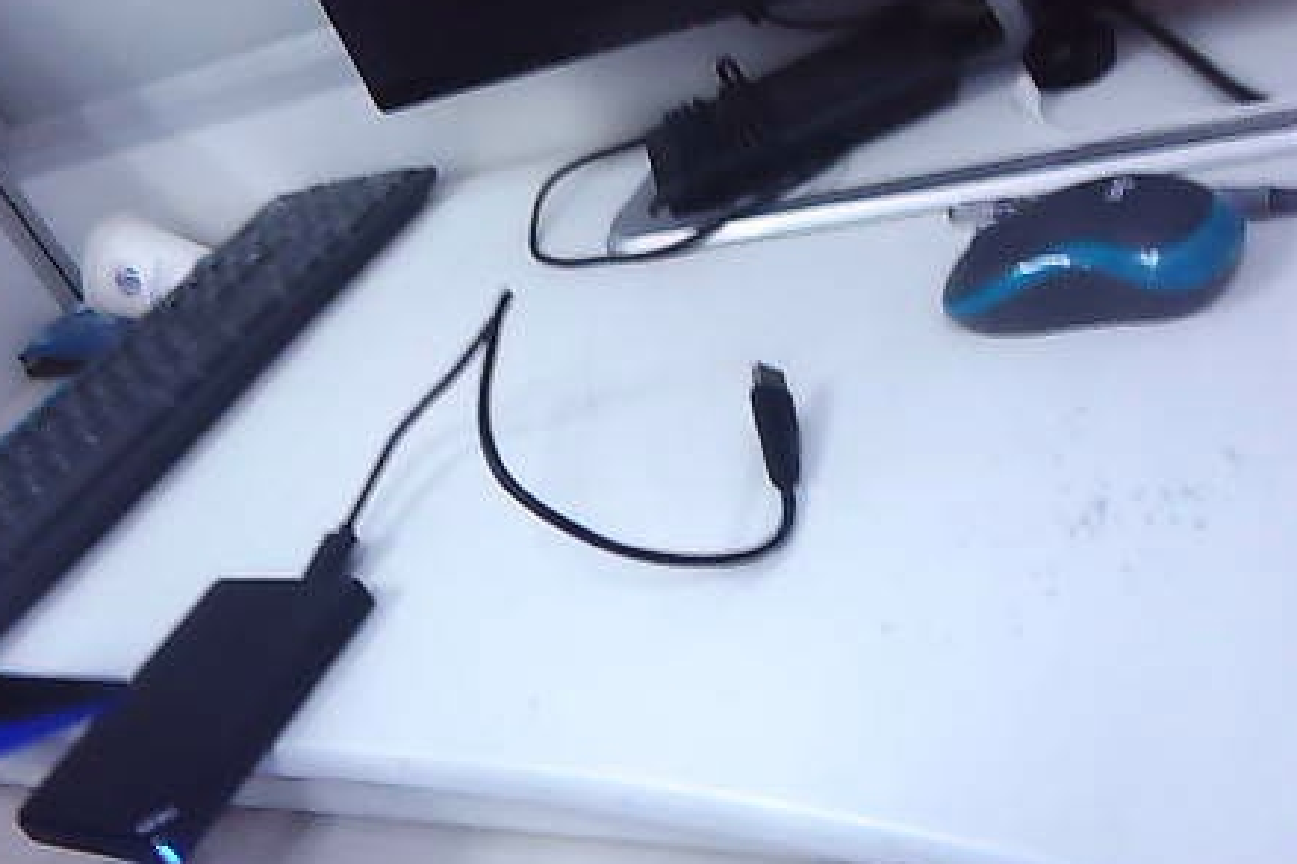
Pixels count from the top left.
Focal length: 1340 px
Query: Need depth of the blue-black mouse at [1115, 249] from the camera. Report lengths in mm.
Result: ~426 mm.
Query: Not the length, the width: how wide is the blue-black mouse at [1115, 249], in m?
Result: ~0.049 m.
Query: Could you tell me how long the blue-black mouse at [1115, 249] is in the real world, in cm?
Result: ~9.2 cm.
